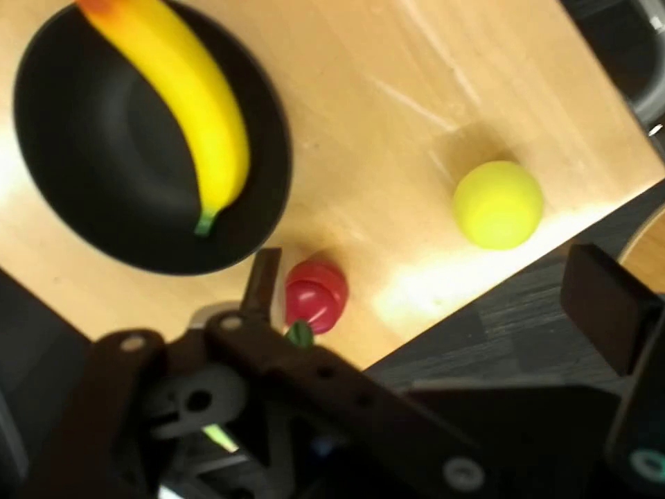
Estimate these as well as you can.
How far does the spot at pixel [137, 274] lie from the point of view of this shot? Roughly is fine.
Answer:
431mm
Pick the farther one: the spot at pixel [365, 341] or the spot at pixel [127, 163].
Answer:
The spot at pixel [365, 341]
Estimate how far from the lens the spot at pixel [298, 106] is. Roughly is fine.
Answer:
356mm
